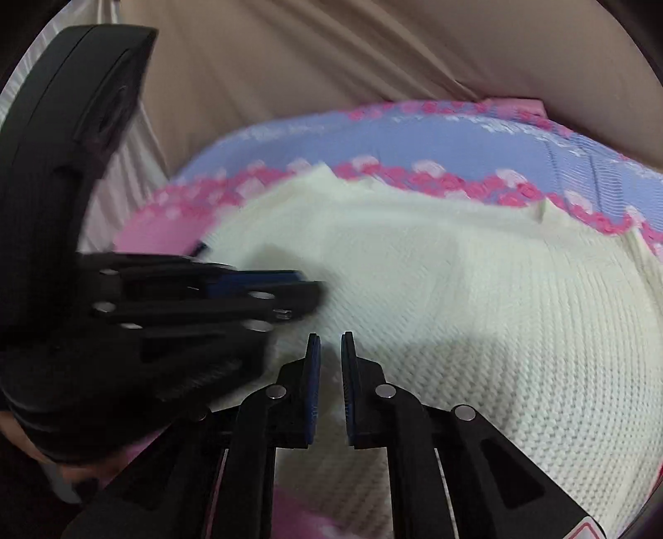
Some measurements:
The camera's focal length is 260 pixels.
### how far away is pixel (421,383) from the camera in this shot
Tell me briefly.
Roughly 12.2 cm from the viewpoint.

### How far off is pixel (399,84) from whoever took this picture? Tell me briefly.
Depth: 39.5 cm.

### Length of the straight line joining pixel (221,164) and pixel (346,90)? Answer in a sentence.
The distance is about 31.7 cm.

